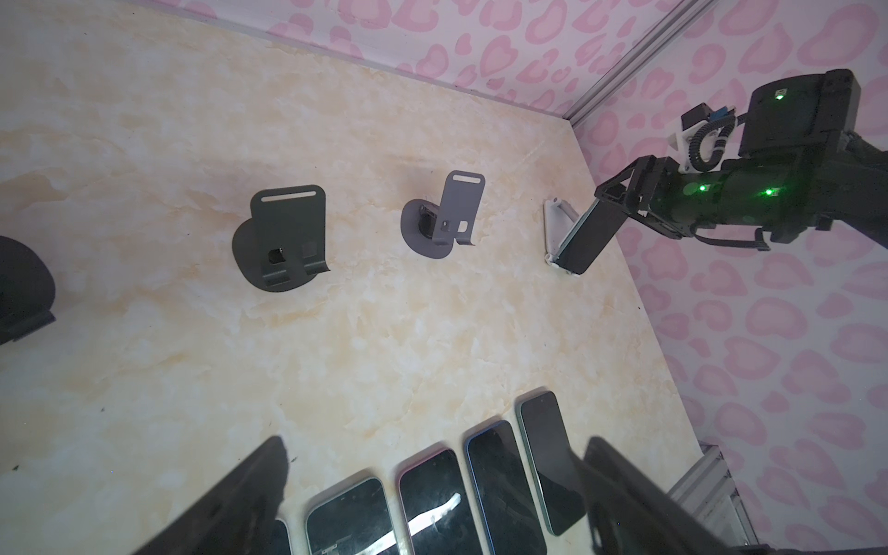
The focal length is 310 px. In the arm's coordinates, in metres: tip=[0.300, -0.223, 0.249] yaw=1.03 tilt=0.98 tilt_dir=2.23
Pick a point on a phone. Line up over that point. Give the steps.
Phone: at (510, 519)
Where the gripper would land: (303, 438)
Error right in the image: about 0.231 m
Error up in the image: about -0.082 m
Image right, in the arm's axes = (cos(yaw), sin(yaw)) = (cos(1.03), sin(1.03)) = (0.515, 0.857)
Image up, in the arm's axes = (-sin(yaw), cos(yaw)) = (-0.857, 0.515)
Move = error right * image right + error up * image up = 0.231 * (0.515, 0.857) + (-0.082) * (-0.857, 0.515) = (0.189, 0.156) m
New position = tip + move = (0.300, -0.223) + (0.189, 0.156) = (0.489, -0.067) m
Distance to move = sqrt(0.189^2 + 0.156^2) = 0.245 m
Lined up already (within 0.02 m)? 0.245 >= 0.02, so no
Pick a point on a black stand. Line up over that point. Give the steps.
Black stand: at (279, 239)
Where the gripper would land: (303, 438)
Error right in the image: about -0.053 m
Error up in the image: about 0.143 m
Image right, in the arm's axes = (cos(yaw), sin(yaw)) = (cos(1.03), sin(1.03)) = (0.515, 0.857)
Image up, in the arm's axes = (-sin(yaw), cos(yaw)) = (-0.857, 0.515)
Move = error right * image right + error up * image up = -0.053 * (0.515, 0.857) + 0.143 * (-0.857, 0.515) = (-0.150, 0.028) m
New position = tip + move = (0.300, -0.223) + (-0.150, 0.028) = (0.150, -0.195) m
Distance to move = sqrt((-0.150)^2 + 0.028^2) = 0.153 m
Lined up already (within 0.02 m)? 0.153 >= 0.02, so no
